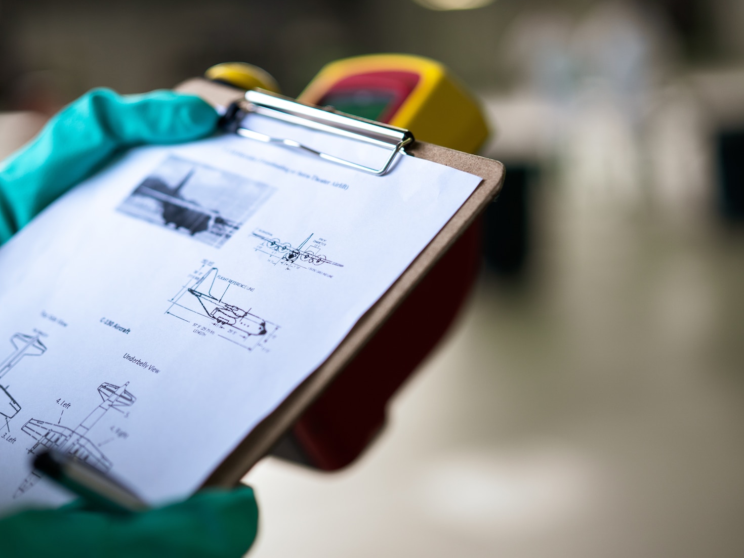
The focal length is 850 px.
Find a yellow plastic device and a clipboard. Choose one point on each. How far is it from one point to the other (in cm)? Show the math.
Yellow plastic device: at (402, 96), depth: about 62.2 cm
Clipboard: at (394, 294), depth: about 43.7 cm
Offset across the image: about 15.1 cm
Depth offset = 62.2 - 43.7 = 18.5 cm
Straight-line distance = sqrt(offset across the image^2 + depth offset^2) = sqrt(15.1^2 + 18.5^2) = 23.9 cm
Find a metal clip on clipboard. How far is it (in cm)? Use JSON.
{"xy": [316, 124], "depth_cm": 52.2}
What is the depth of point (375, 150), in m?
0.495
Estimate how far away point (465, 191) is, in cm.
46.1
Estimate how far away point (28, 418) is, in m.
0.453
